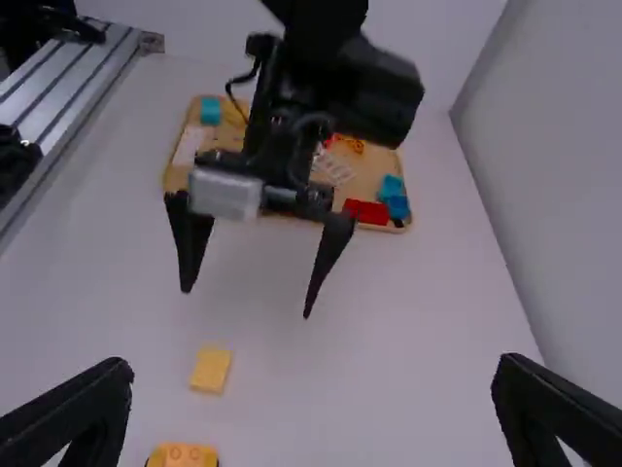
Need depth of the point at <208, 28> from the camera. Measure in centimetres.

~72.9 cm

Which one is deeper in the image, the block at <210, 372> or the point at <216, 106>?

The point at <216, 106>

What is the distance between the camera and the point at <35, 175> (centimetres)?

~46.3 cm

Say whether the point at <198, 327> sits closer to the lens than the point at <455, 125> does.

Yes

